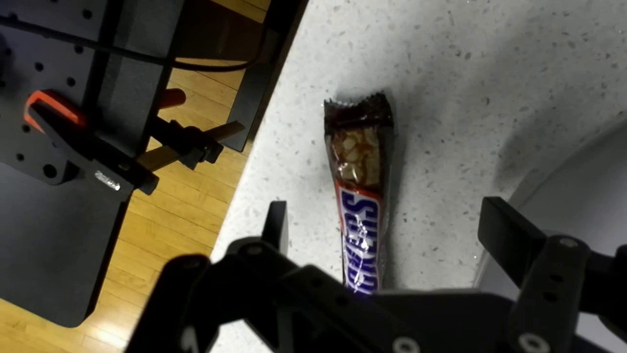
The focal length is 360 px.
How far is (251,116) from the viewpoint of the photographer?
1.03 meters

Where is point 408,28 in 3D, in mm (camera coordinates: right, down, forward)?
(43, -67, 167)

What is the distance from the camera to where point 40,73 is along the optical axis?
26.5 cm

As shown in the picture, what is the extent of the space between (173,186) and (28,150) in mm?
922

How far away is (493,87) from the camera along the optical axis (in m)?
0.17

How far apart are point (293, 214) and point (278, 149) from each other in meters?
0.04

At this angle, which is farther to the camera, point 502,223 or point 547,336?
point 502,223

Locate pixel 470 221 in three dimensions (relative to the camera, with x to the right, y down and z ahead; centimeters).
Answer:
(8.2, 2.6, 19.0)

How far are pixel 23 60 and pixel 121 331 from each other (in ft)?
4.62

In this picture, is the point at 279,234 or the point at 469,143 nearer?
the point at 279,234

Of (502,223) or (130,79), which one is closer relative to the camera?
(502,223)

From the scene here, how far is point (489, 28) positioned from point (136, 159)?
0.844 feet

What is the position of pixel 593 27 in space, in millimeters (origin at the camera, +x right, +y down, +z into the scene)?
(123, -64, 159)

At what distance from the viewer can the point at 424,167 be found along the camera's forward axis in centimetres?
18.5

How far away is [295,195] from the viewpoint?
19.7 cm

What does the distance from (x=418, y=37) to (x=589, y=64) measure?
0.08 meters

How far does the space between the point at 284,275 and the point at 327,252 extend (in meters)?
0.11

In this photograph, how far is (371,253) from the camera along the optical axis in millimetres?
169

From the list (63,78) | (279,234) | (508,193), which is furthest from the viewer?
(63,78)

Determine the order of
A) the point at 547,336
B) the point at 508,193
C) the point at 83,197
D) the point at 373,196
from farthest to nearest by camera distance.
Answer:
1. the point at 83,197
2. the point at 508,193
3. the point at 373,196
4. the point at 547,336

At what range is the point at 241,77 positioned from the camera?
104.3 centimetres

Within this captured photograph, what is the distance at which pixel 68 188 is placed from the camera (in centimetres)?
30.3

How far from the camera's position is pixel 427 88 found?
17.4cm
